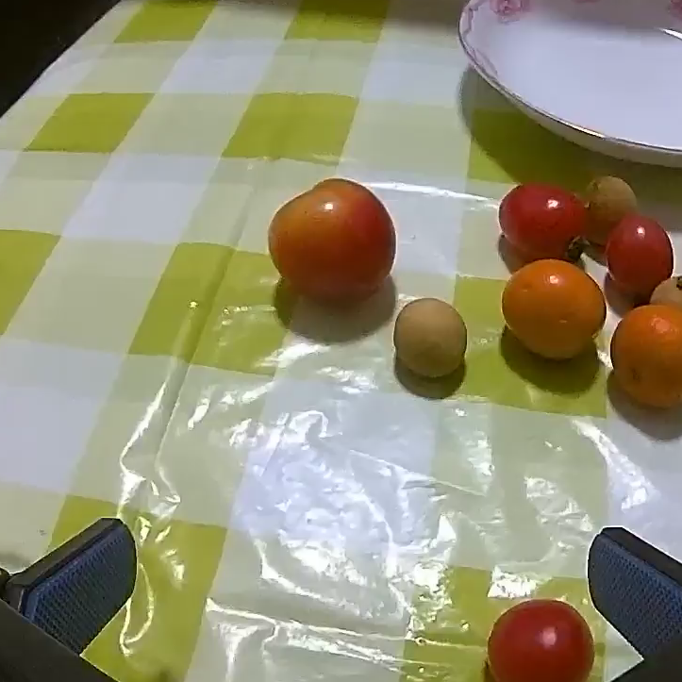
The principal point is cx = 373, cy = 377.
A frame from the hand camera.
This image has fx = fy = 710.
Give me the signed offset of the large red-orange apple from the camera along each of the axes x forward, y left, z up, in m.
(0.229, 0.011, 0.045)
